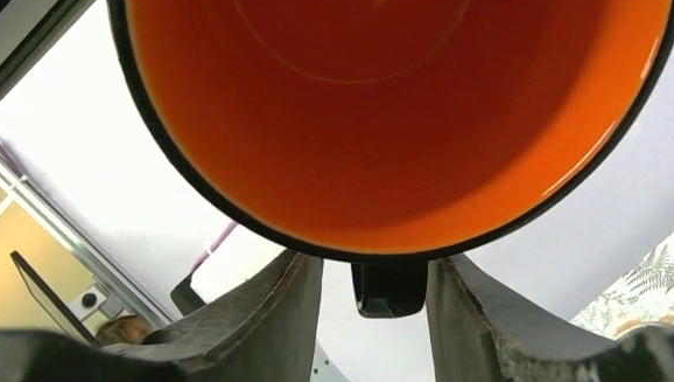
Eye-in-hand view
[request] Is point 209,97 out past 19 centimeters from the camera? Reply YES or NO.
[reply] NO
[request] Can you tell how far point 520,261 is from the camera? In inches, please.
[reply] 33.1
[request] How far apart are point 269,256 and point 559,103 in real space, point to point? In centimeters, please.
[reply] 34.2
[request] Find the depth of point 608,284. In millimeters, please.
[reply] 834
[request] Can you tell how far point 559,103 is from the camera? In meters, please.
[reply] 0.100
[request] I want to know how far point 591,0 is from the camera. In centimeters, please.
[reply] 9.4
